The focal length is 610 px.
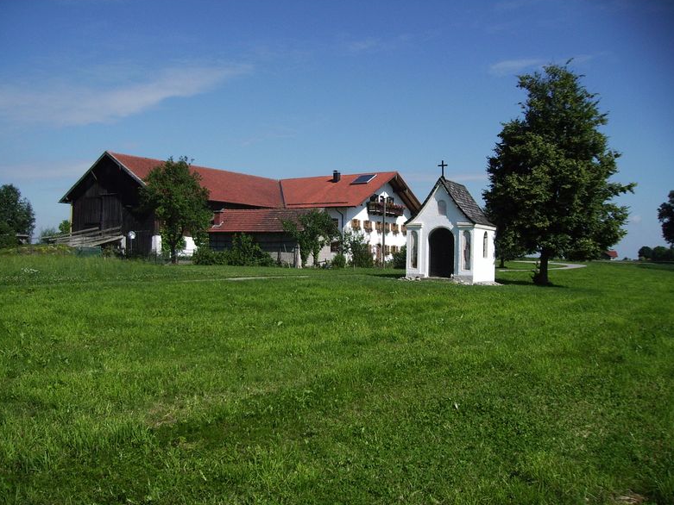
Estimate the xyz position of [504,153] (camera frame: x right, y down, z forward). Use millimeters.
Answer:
(8471, -4998, 30934)

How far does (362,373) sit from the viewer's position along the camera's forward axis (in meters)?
8.39

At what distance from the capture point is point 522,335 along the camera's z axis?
11683 mm

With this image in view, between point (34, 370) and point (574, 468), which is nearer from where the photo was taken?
point (574, 468)

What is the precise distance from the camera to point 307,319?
12615mm

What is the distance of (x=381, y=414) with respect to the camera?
22.5 feet

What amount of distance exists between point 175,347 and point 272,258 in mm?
35861

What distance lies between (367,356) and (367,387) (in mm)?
1632

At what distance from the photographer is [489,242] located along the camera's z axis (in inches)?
1077

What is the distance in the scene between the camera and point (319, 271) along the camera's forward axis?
112 ft

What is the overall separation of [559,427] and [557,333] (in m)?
5.94

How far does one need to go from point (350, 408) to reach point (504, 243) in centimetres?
2428

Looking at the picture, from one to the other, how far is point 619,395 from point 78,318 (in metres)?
9.24

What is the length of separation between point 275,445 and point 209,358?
11.3 feet

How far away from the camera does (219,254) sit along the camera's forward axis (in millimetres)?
43987

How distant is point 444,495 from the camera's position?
505 centimetres

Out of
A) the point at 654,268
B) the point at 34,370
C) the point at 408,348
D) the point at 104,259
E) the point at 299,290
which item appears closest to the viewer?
the point at 34,370

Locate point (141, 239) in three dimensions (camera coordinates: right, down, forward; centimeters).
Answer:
(-1569, -107, 4901)

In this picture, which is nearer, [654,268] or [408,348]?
[408,348]

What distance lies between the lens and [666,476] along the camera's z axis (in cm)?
535

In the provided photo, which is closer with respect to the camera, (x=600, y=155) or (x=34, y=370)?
(x=34, y=370)

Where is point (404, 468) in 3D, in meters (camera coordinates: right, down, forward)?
(0.61, 1.96, 5.52)

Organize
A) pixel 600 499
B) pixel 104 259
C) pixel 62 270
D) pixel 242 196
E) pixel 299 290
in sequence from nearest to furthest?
pixel 600 499 < pixel 299 290 < pixel 62 270 < pixel 104 259 < pixel 242 196
